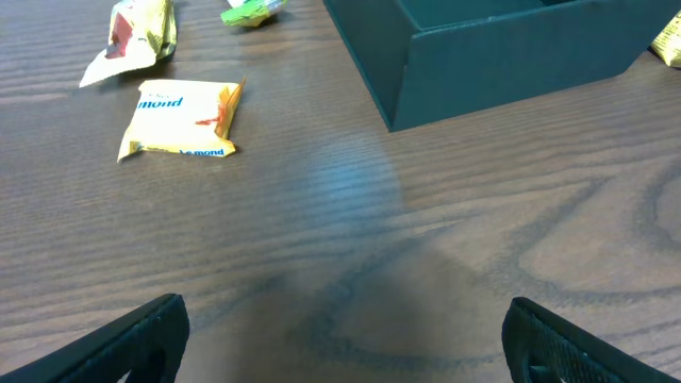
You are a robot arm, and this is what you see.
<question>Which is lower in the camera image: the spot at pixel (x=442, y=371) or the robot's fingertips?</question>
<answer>the spot at pixel (x=442, y=371)</answer>
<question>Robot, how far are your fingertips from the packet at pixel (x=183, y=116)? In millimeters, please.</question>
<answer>176</answer>
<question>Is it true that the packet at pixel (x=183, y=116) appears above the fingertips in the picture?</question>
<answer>yes</answer>
